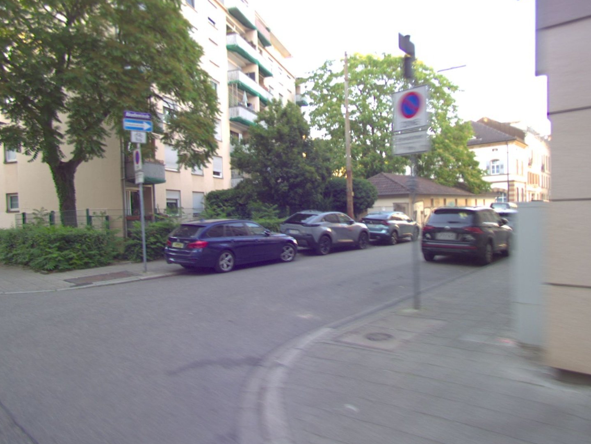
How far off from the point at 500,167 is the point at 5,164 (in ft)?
175

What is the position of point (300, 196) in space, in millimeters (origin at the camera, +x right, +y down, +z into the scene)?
(219, -1268, 20889)

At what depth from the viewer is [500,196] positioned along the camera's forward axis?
179 ft

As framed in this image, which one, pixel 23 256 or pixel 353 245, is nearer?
pixel 23 256

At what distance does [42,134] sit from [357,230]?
1227 centimetres

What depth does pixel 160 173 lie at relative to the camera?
73.8 feet

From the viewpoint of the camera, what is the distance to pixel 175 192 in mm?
25713

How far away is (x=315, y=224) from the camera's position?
15240 millimetres

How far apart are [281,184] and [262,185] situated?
175 centimetres

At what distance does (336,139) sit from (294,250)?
98.5 ft

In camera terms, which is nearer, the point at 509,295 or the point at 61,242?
the point at 509,295

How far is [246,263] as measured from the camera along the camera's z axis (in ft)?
39.1

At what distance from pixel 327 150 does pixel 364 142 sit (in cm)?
1779

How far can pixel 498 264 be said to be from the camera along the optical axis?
1251 centimetres

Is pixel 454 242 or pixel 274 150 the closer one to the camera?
pixel 454 242

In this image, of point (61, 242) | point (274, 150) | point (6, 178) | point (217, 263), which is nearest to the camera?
point (217, 263)

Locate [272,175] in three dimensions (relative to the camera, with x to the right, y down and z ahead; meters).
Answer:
(-1.16, -2.26, 20.38)

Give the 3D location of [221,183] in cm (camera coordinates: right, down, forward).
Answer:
(-571, -290, 3145)

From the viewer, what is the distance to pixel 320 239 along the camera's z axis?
15.2 metres

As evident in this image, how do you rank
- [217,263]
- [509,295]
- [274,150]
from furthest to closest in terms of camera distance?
[274,150] → [217,263] → [509,295]

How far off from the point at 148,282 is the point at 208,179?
19541 mm

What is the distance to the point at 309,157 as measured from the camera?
22353mm

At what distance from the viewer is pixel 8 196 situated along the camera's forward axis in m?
23.4
